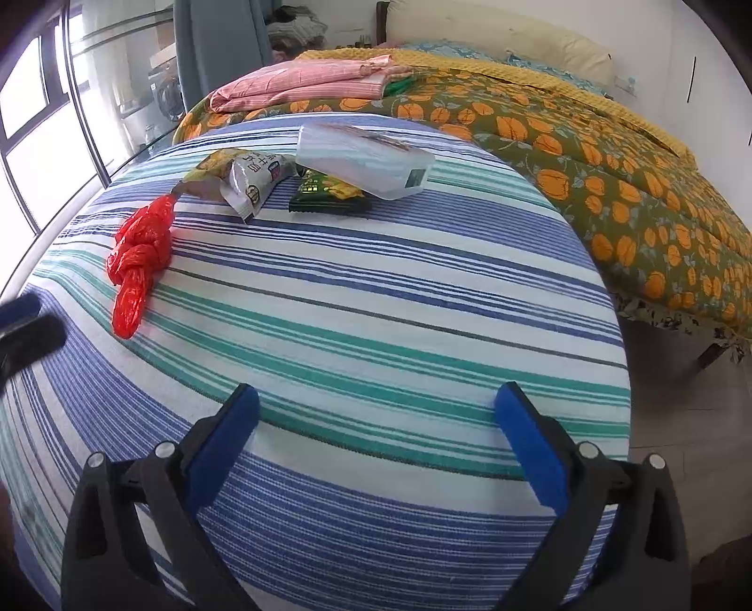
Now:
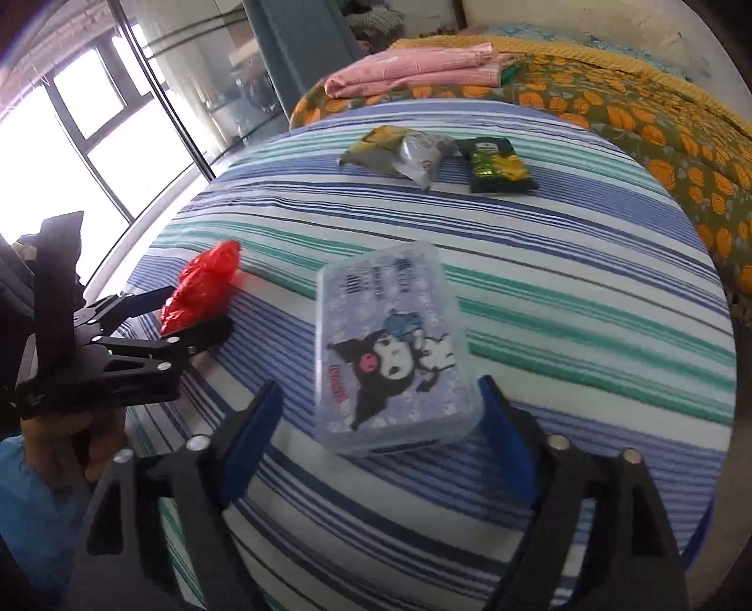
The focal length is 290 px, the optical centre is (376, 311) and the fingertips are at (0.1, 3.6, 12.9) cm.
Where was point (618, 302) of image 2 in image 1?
[447, 346]
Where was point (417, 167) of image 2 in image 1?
[241, 193]
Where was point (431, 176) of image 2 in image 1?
[256, 202]
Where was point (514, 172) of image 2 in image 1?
[344, 190]
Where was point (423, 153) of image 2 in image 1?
[249, 178]
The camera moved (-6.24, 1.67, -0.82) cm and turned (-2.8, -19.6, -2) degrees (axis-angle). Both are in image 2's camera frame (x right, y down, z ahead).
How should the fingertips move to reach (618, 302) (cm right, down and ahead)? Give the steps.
In image 1: (447, 346)
Lens distortion: too large to triangulate
Depth: about 11.8 cm
Right of the camera: about 13.4 cm
Down from the camera: about -0.5 cm
From the fingertips = (right, down, depth) - fingertips = (13.4, -0.5, 11.8) - (0.1, 3.6, 12.9) = (13.3, -4.1, -1.1) cm
Is that point where the fingertips would close? no
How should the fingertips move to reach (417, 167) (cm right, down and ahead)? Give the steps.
In image 1: (241, 193)
Lens distortion: too large to triangulate
Depth: about 20.4 cm
Right of the camera: about 3.2 cm
Down from the camera: about -11.2 cm
From the fingertips = (right, down, depth) - fingertips = (3.2, -11.2, 20.4) - (0.1, 3.6, 12.9) = (3.1, -14.8, 7.5) cm
Is that point where the fingertips would close? no
